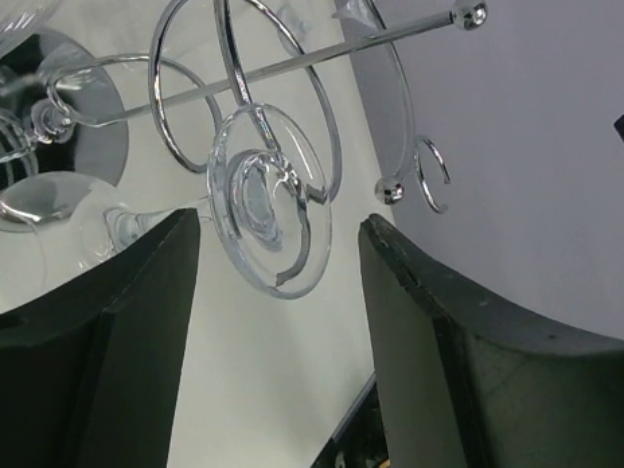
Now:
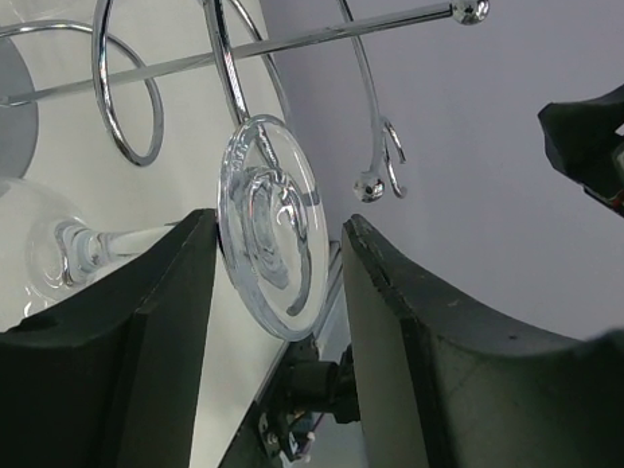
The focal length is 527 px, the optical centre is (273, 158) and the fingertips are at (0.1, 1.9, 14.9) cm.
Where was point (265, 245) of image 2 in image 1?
[258, 219]
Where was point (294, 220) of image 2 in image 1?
[292, 192]
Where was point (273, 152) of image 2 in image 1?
[274, 137]
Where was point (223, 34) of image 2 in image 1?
[231, 41]
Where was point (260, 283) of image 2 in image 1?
[249, 254]
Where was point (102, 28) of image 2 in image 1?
[157, 53]
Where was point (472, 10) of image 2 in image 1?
[471, 15]
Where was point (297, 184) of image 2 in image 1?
[297, 167]
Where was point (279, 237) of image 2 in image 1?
[275, 210]
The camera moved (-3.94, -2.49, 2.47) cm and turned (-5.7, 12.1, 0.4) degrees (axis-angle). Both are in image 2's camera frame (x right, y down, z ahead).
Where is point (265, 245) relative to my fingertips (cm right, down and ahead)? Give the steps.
Same point in image 1: (258, 219)
Lens distortion: small
Corrected for the turn = (258, 219) rotated by (5.7, -12.1, -0.4) degrees = (145, 168)
Disparity in x = 145 − 265 = -120 px
Pixels from centre = 145 − 273 = -128 px
Depth = (focal length × move right − pixels from centre × move ahead) ÷ disparity = (527 × (-3.94) − (-128) × 2.47) ÷ (-120) = (-2076.38 − (-316.16)) ÷ (-120) = -1760.22 ÷ (-120) = 14.7 cm
Right of the camera = (x − centre x) × depth ÷ focal length = (265 − 273) × 14.7 ÷ 527 = -0.2 cm
Down from the camera = (y − centre y) × depth ÷ focal length = (245 − 158) × 14.7 ÷ 527 = 2.4 cm
From the fingertips = (right, down, depth) − fingertips = (-0.2, 2.4, 14.7) − (0.1, 1.9, 14.9) = (-0.3, 0.5, -0.2) cm
Is that point where the fingertips would close? yes
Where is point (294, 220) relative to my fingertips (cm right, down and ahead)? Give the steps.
Same point in image 1: (292, 192)
Lens distortion: small
Corrected for the turn = (292, 192) rotated by (5.7, -12.1, -0.4) degrees = (180, 140)
Disparity in x = 180 − 294 = -114 px
Pixels from centre = 180 − 273 = -93 px
Depth = (focal length × move right − pixels from centre × move ahead) ÷ disparity = (527 × (-3.94) − (-93) × 2.47) ÷ (-114) = (-2076.38 − (-229.71)) ÷ (-114) = -1846.67 ÷ (-114) = 16.2 cm
Right of the camera = (x − centre x) × depth ÷ focal length = (294 − 273) × 16.2 ÷ 527 = 0.6 cm
Down from the camera = (y − centre y) × depth ÷ focal length = (220 − 158) × 16.2 ÷ 527 = 1.9 cm
From the fingertips = (right, down, depth) − fingertips = (0.6, 1.9, 16.2) − (0.1, 1.9, 14.9) = (0.5, 0.0, 1.3) cm
Is that point where the fingertips would close? maybe
